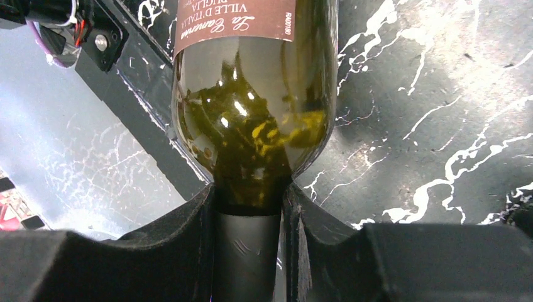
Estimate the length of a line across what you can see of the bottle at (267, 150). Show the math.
Physical span ≈ 5.5 cm
Edge pixels: (188, 149), (320, 151)
Span in the image = √((320 - 188)² + (151 - 149)²) = 132 px
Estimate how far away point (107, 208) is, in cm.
46.6
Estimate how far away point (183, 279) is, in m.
0.072
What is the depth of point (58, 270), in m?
0.033
